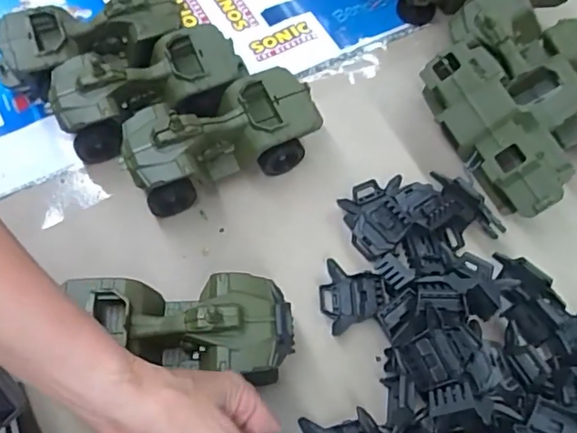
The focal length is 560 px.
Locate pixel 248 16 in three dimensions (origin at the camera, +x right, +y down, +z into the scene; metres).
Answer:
(-0.046, -0.231, 0.651)

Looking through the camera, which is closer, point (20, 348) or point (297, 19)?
point (20, 348)

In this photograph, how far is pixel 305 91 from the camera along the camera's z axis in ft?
1.72

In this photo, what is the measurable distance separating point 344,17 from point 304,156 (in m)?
0.20

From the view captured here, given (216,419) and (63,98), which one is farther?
(63,98)

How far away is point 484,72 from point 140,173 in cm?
34.8

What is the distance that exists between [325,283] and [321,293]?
1.1 cm

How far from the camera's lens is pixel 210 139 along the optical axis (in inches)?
20.15

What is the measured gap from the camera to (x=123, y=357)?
1.034ft

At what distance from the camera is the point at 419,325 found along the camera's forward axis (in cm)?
45.2

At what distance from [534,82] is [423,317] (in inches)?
10.96

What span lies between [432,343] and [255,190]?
22.4cm

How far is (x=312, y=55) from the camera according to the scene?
0.64 meters

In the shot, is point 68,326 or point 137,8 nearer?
point 68,326

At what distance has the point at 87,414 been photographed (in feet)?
1.02

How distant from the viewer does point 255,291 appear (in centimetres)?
44.2

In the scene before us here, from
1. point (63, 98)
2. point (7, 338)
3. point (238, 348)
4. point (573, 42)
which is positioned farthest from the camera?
point (573, 42)

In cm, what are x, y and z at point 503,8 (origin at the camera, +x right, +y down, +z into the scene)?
(22.1, -21.4, 57.8)

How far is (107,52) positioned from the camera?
572mm

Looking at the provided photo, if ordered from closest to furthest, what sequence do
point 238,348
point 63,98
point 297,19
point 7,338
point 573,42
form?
point 7,338 → point 238,348 → point 63,98 → point 573,42 → point 297,19

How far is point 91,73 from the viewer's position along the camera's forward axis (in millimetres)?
506

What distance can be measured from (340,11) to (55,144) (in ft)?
1.16

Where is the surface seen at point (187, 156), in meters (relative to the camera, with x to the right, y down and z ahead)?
(-0.088, -0.053, 0.489)
